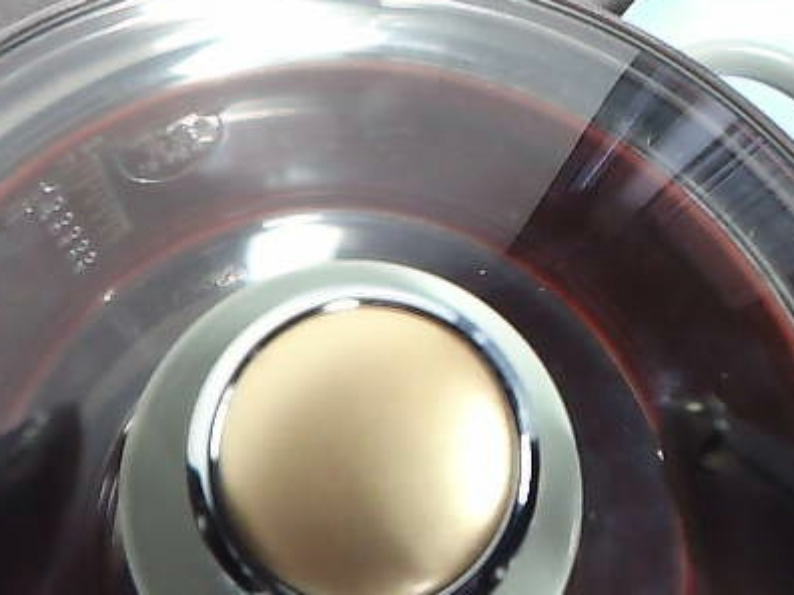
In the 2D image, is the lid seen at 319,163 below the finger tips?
No.
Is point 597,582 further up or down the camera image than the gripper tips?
Point 597,582 is further down in the camera image.
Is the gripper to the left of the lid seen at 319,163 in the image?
no
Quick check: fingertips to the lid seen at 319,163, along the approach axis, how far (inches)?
The approach depth from the fingertips to the lid seen at 319,163 is about 4.2 inches.
